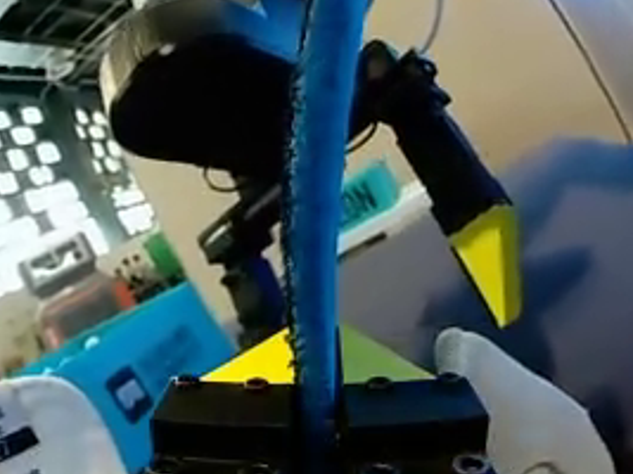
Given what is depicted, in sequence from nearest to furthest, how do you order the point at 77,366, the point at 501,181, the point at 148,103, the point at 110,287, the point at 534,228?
the point at 148,103, the point at 77,366, the point at 534,228, the point at 501,181, the point at 110,287

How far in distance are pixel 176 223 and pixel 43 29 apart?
5.655 m

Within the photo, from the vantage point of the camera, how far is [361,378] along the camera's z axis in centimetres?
9.7

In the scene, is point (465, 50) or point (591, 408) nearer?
point (591, 408)

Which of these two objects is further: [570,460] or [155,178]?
[155,178]

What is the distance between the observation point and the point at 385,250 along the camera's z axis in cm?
90.7

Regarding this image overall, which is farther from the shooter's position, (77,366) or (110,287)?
(110,287)

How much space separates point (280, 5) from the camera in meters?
0.206

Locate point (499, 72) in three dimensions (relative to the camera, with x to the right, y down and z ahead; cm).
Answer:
(75.7, -65.5, 188.3)

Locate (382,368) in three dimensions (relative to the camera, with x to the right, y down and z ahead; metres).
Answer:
(0.014, 0.028, 0.102)

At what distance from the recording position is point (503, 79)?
188.6cm

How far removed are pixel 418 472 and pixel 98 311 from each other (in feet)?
12.452

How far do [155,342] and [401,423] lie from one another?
58.1 centimetres

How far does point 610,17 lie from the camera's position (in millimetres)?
1679

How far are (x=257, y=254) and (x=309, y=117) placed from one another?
172 mm

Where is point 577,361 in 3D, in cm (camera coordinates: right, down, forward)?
(15.7, 8.3, 27.3)

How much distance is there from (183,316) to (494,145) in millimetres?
1648

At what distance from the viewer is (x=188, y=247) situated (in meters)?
2.721

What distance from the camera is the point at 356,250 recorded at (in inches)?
71.85

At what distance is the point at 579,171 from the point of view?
1.979ft

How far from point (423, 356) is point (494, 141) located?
1.746 metres

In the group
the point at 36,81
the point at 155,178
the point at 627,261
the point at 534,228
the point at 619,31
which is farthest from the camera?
the point at 36,81

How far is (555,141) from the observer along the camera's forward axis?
85.0 cm
